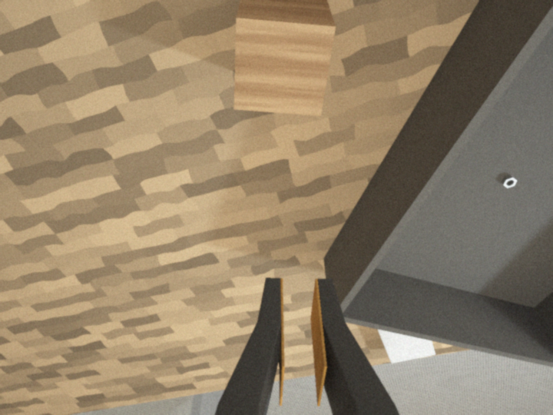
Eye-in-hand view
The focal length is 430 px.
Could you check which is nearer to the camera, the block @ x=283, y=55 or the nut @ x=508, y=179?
the block
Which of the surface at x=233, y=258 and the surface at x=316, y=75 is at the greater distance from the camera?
the surface at x=233, y=258
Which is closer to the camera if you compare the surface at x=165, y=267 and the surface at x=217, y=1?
the surface at x=217, y=1
